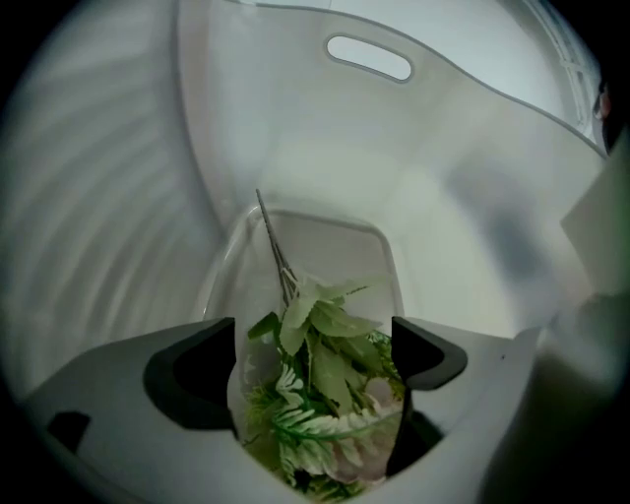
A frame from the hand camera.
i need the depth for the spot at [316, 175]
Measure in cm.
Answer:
26.0
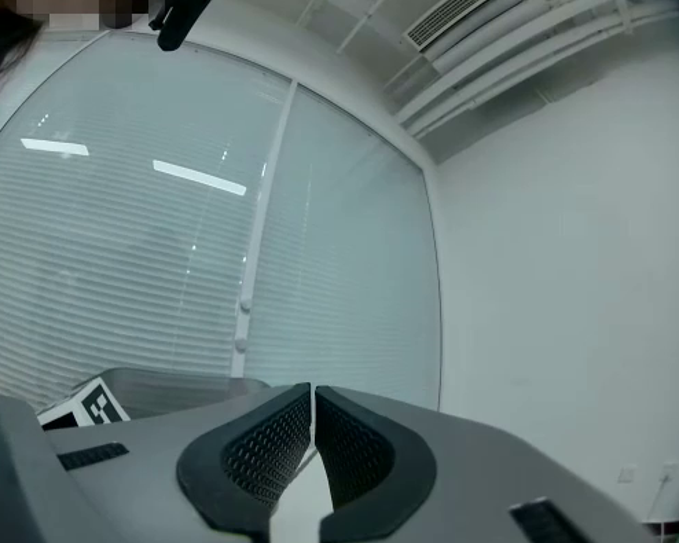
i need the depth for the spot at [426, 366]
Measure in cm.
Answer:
97.2
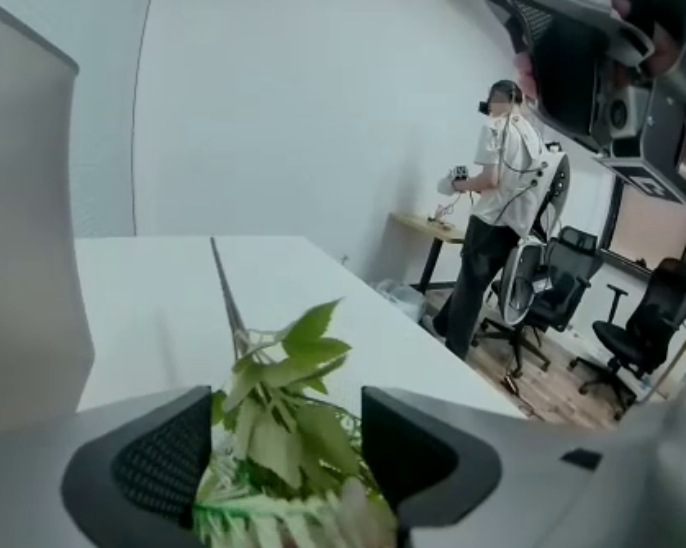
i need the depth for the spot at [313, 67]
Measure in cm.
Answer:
113.9
